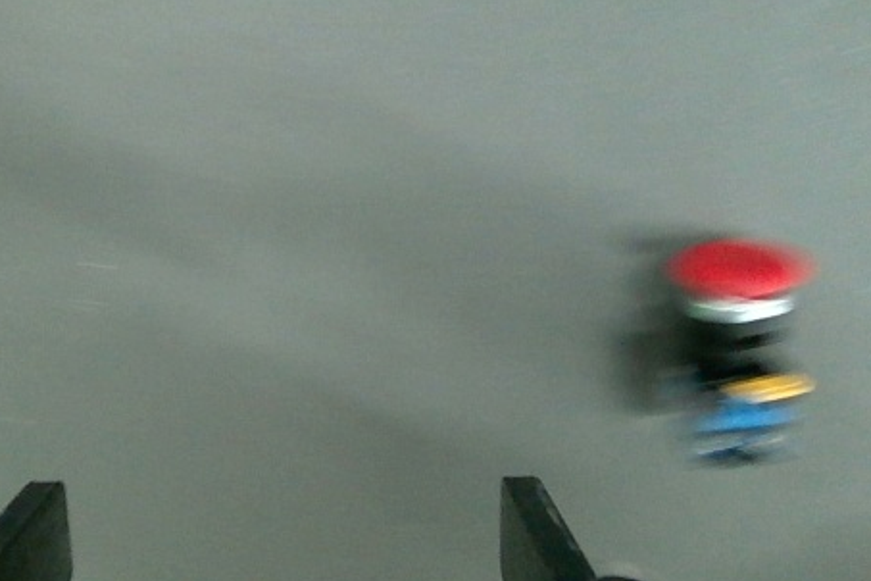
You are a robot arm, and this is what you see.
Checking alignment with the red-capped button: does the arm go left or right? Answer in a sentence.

For the red-capped button, it's right.

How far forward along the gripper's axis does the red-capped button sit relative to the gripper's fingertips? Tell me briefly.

Roughly 10.2 cm.

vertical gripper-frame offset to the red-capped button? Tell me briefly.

Just 4.6 cm up.

